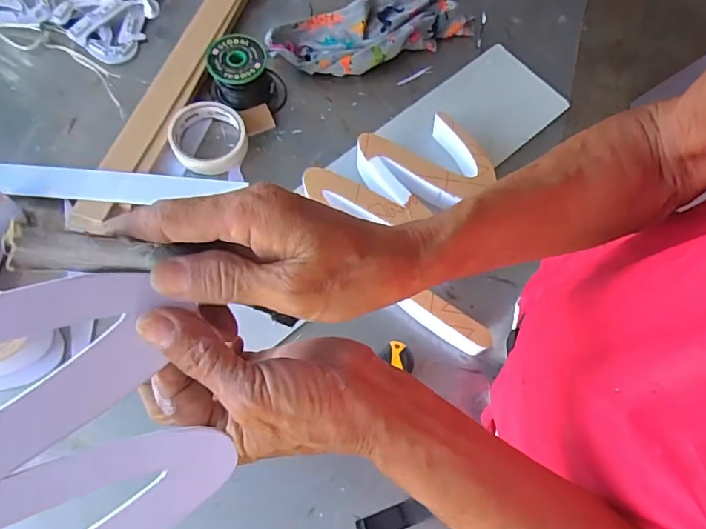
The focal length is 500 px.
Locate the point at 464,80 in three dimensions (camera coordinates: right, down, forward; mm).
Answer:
(155, -252, 695)

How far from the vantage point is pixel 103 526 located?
24.1 centimetres

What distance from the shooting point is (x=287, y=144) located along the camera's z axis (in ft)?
2.16

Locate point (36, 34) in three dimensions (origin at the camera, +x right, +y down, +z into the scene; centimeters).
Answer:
(-40.9, -29.8, 70.8)

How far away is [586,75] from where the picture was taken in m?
1.65

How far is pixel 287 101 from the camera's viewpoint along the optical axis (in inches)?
26.87

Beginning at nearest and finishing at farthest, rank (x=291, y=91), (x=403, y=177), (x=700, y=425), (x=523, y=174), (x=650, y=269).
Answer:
(x=700, y=425), (x=650, y=269), (x=523, y=174), (x=403, y=177), (x=291, y=91)

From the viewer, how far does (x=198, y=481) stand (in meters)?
0.26

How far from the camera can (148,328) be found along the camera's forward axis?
23.8 cm

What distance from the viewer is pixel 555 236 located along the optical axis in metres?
0.32

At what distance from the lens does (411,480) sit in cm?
26.0

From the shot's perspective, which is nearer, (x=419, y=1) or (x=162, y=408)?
(x=162, y=408)

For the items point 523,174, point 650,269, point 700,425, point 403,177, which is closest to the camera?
point 700,425

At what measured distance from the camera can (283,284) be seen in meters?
0.23

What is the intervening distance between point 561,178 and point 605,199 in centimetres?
3.8

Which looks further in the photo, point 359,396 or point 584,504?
point 584,504

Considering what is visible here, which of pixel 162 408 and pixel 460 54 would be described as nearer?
pixel 162 408

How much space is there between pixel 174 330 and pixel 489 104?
1.883ft

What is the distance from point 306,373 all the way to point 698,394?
0.19 m

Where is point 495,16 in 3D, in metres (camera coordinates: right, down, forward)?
(0.209, -0.358, 0.734)

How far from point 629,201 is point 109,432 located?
339 millimetres

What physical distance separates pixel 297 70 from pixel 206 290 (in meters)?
0.53
